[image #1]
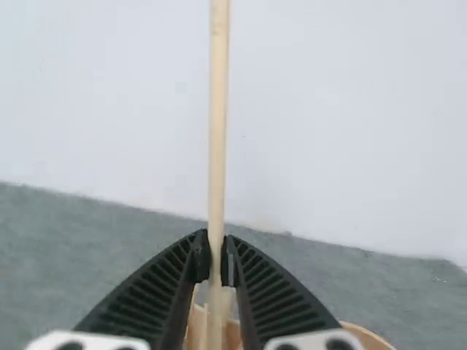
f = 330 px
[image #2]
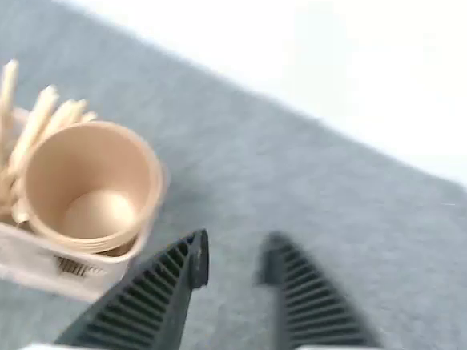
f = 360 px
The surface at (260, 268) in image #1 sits 108 mm from the camera.
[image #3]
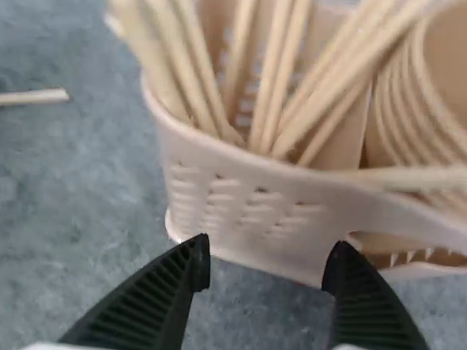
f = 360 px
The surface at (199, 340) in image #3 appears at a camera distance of 217 mm.
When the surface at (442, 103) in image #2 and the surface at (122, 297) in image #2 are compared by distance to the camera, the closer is the surface at (122, 297) in image #2.
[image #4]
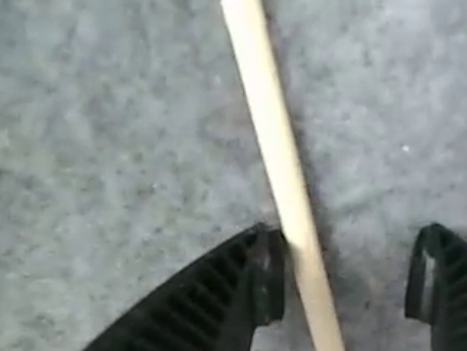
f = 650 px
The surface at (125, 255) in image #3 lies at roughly 230 mm from the camera.
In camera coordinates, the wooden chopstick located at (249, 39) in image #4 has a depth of 105 mm.
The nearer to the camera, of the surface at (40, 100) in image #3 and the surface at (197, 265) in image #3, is the surface at (197, 265) in image #3.
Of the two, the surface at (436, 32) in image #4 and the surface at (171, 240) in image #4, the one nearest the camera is the surface at (436, 32) in image #4.
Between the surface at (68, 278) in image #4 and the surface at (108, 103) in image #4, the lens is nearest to the surface at (108, 103) in image #4.
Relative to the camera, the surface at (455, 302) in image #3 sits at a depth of 247 mm.
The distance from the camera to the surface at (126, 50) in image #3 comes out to 289 mm.
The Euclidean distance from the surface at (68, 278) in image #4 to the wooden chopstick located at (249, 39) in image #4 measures 66 mm.
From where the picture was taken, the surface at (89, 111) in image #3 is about 265 mm away.
